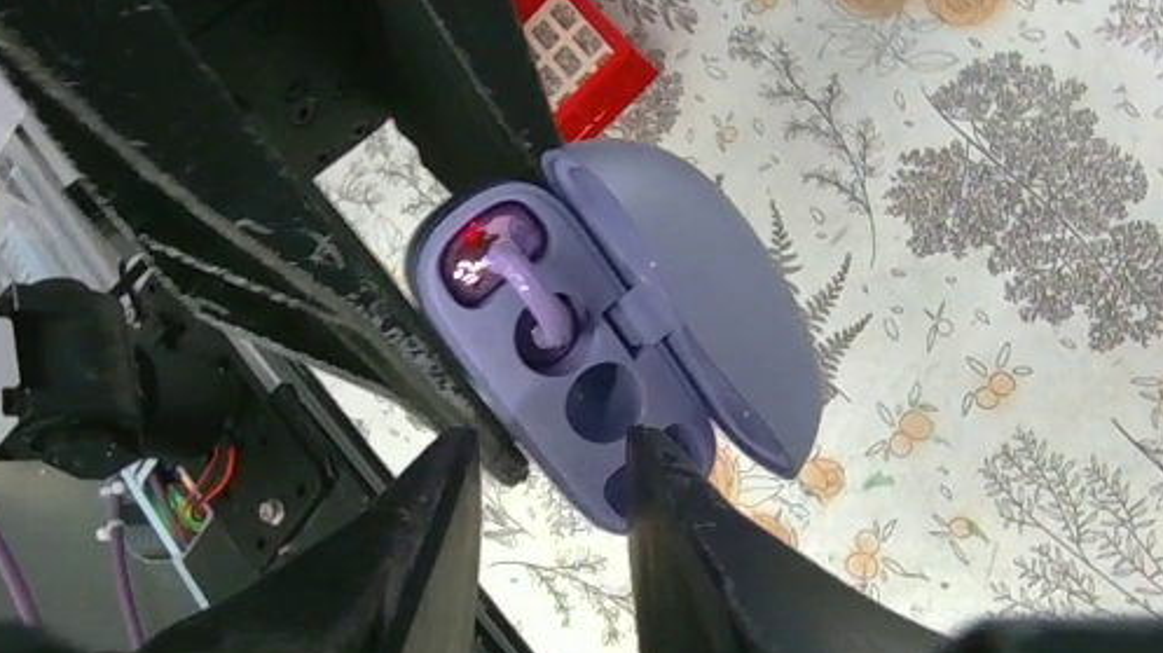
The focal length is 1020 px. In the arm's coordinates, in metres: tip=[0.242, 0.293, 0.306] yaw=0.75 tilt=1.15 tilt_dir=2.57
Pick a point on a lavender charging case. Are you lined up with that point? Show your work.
Lavender charging case: at (689, 359)
Spot straight below the gripper: (592, 453)
Offset right in the picture ≈ 0.016 m
Offset up in the picture ≈ 0.015 m
Picture right, in the arm's axes = (cos(yaw), sin(yaw)) = (cos(0.75), sin(0.75)) = (0.732, 0.682)
Picture up, in the arm's axes = (-sin(yaw), cos(yaw)) = (-0.682, 0.732)
Move = offset right * picture right + offset up * picture up = 0.016 * (0.732, 0.682) + 0.015 * (-0.682, 0.732) = (0.001, 0.022) m
New position = tip + move = (0.242, 0.293) + (0.001, 0.022) = (0.243, 0.315) m
Distance to move = sqrt(0.001^2 + 0.022^2) = 0.022 m
Lined up (within 0.02 m)? 0.022 >= 0.02, so no
